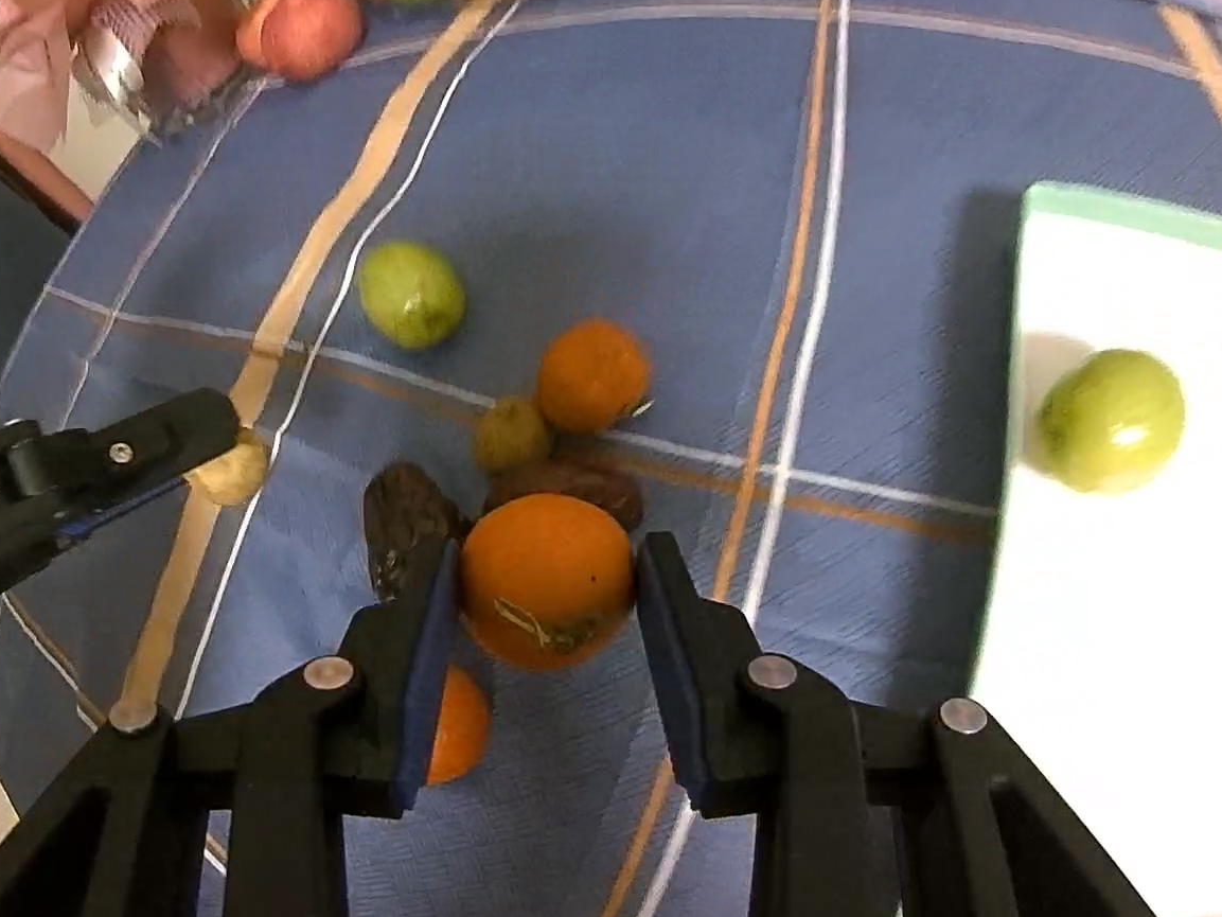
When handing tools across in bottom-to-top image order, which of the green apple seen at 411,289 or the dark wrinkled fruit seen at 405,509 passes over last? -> The green apple.
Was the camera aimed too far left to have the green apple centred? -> No.
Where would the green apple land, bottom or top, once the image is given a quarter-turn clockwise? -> Top.
